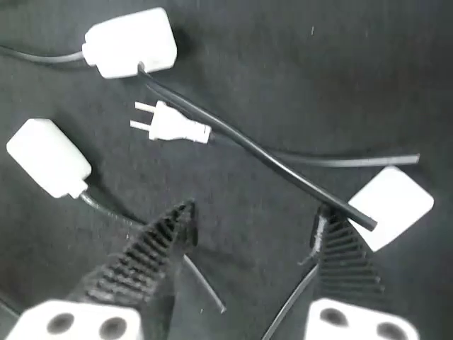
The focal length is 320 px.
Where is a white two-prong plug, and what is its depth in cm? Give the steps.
Location: (170, 127)
Endpoints: (169, 140), (172, 107)
Span in the image = sqrt((172 - 169)^2 + (140 - 107)^2) = 33 px
Actual span ≈ 2.1 cm
Depth = focal length * actual span / span in the image = 320 * 2.1 / 33 = 20.4 cm
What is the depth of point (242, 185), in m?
0.219
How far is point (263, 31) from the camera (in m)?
0.203
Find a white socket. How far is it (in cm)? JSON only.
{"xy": [131, 42], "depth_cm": 19.1}
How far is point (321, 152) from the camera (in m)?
0.209
